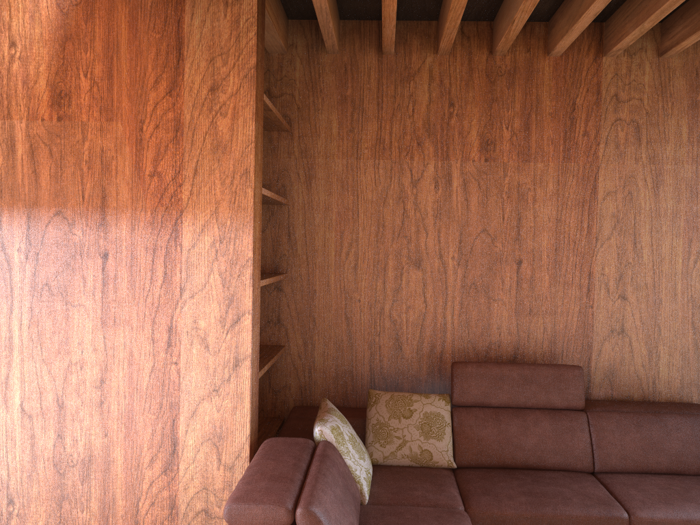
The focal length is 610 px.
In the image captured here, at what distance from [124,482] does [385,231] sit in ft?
5.43

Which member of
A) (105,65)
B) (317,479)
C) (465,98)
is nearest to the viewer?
(317,479)

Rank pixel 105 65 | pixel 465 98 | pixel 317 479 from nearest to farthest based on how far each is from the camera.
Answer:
pixel 317 479
pixel 105 65
pixel 465 98

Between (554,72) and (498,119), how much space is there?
1.20 ft

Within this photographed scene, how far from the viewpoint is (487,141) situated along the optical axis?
3.10 m

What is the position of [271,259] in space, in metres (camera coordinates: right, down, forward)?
(-0.46, -0.03, 3.16)

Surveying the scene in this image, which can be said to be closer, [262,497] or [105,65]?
[262,497]

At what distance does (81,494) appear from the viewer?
237 cm

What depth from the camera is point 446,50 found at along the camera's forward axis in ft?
9.91

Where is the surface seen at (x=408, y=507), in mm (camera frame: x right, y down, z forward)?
(186, 927, 2325)

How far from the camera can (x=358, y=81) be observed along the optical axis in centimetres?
311

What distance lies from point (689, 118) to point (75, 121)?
2852 millimetres

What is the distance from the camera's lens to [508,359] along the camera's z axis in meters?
3.13

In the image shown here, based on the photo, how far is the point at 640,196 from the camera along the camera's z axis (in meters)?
3.08

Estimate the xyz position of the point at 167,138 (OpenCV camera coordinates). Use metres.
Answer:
(-0.74, -0.49, 2.31)

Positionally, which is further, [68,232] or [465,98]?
[465,98]

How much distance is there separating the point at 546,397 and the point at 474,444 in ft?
1.39

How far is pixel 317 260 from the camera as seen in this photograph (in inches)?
124

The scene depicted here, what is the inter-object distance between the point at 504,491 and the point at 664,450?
832 mm

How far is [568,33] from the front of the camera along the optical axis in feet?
9.01

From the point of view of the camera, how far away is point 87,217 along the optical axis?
2.33 m

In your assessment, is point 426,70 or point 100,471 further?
point 426,70

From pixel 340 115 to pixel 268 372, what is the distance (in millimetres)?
1387
